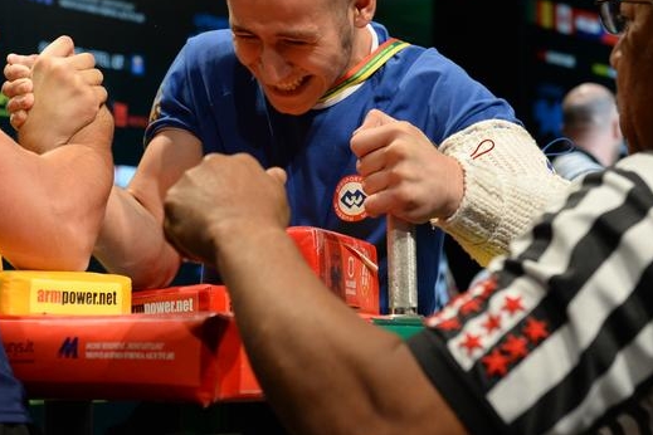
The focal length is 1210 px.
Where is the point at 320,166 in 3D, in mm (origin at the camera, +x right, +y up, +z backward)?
(-12, 98, -2319)

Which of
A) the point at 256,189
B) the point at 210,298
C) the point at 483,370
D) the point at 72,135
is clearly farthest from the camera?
the point at 72,135

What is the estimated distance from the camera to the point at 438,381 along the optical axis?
1053mm

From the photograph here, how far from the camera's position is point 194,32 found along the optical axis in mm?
4817

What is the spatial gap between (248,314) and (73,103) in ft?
2.78

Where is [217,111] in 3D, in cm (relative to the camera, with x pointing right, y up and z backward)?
(-22, 22, -244)

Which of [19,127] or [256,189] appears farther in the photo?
[19,127]

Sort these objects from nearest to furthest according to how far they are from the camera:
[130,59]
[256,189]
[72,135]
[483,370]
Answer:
[483,370] → [256,189] → [72,135] → [130,59]

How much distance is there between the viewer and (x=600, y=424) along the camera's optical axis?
1083mm

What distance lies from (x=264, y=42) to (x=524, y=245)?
47.4 inches

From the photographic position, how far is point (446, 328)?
3.53 ft

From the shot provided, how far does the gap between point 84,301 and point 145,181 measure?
0.82 meters

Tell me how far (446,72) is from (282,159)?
36 cm

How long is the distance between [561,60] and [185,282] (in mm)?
3014

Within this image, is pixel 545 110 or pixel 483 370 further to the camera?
pixel 545 110

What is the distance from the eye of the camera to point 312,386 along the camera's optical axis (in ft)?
3.56

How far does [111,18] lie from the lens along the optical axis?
456 cm

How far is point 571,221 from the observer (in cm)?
108

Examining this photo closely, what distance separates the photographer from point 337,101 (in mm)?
2343

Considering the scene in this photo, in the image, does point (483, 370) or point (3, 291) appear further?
point (3, 291)

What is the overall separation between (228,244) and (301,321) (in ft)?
0.46

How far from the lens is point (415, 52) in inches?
95.2

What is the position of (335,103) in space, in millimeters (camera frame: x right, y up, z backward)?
(17, 221, -2343)
